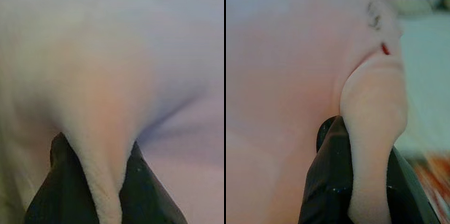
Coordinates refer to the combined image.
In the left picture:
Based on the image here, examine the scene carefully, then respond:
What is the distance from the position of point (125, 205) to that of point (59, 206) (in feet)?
0.045

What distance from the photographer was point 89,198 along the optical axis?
2.48 inches

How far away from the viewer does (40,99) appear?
0.088 m

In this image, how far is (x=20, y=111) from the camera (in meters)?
0.106

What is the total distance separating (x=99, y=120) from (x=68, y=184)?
0.053 ft

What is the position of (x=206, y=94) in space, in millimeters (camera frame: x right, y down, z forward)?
(36, -7, 122)

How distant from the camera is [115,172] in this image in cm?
6.6

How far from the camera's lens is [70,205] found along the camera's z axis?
0.197 feet

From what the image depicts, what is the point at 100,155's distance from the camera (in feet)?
0.217

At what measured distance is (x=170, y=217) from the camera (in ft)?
0.210

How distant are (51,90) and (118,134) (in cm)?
2.4

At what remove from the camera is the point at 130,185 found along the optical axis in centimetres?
6.6

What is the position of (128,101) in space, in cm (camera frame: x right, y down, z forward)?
(0.4, -0.3, 8.4)

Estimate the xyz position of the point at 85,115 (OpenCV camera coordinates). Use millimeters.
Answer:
(-6, 1, 69)

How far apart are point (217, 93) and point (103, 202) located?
81mm

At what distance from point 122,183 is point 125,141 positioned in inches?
0.42

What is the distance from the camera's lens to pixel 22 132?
0.109 m
